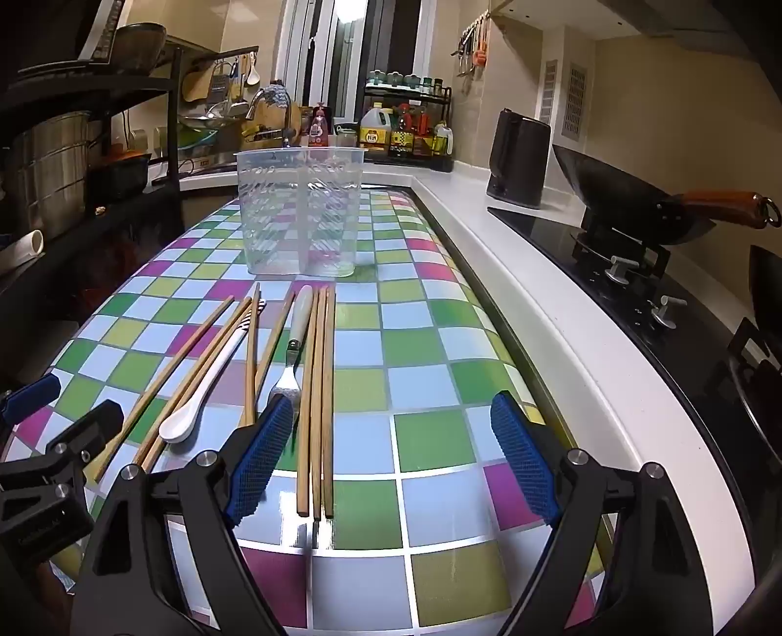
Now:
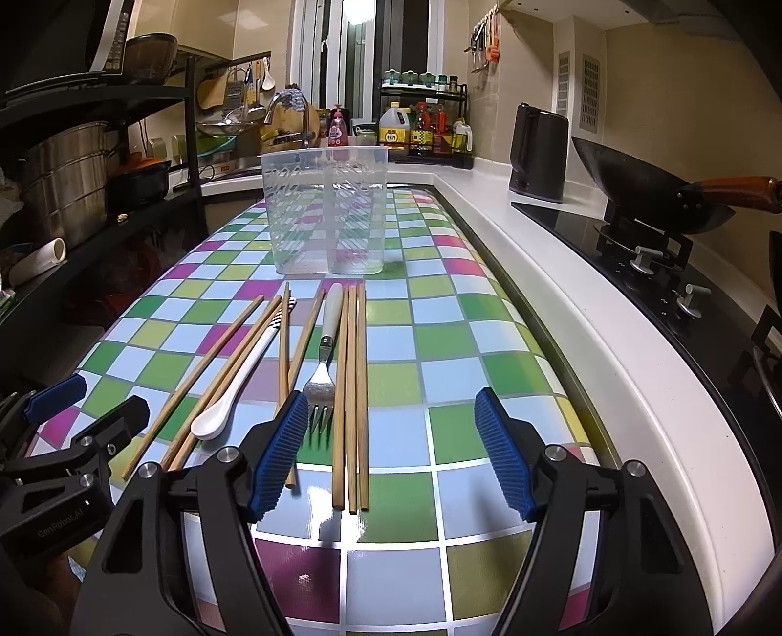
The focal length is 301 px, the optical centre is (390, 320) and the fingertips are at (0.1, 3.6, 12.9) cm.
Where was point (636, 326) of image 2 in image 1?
[608, 336]
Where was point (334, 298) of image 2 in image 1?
[303, 301]
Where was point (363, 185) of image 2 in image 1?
[336, 185]
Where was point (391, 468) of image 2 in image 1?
[355, 475]
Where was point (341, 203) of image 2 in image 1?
[314, 203]
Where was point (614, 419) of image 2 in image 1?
[582, 428]
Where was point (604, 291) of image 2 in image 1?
[577, 300]
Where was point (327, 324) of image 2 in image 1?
[295, 327]
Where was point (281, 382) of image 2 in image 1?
[248, 385]
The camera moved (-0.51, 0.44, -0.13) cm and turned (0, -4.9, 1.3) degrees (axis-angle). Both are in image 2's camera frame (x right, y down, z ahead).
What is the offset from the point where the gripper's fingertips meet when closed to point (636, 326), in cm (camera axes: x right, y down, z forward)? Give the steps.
Same point in image 1: (608, 336)
Lens distortion: too large to triangulate
Depth: about 19.6 cm
Right of the camera: about 21.4 cm
Down from the camera: about 0.5 cm
From the fingertips = (right, down, depth) - fingertips = (21.4, 0.5, 19.6) - (0.1, 3.6, 12.9) = (21.3, -3.1, 6.7) cm
Is that point where the fingertips would close? no
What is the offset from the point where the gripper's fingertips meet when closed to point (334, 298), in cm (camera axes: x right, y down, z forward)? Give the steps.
Same point in image 1: (303, 301)
Lens distortion: small
With the camera's turn undone = (303, 301) rotated by (0, 4.9, -1.3) degrees = (330, 303)
Shift in y = 303 - 298 = 5 px, too small to triangulate
Depth: about 30.1 cm
Right of the camera = (x - centre x) * depth / focal length = (334 - 390) * 30.1 / 301 = -5.6 cm
Down from the camera = (y - centre y) * depth / focal length = (298 - 320) * 30.1 / 301 = -2.2 cm
From the fingertips = (right, down, depth) - fingertips = (-5.6, -2.2, 30.1) - (0.1, 3.6, 12.9) = (-5.7, -5.8, 17.2) cm
Is that point where the fingertips would close? no
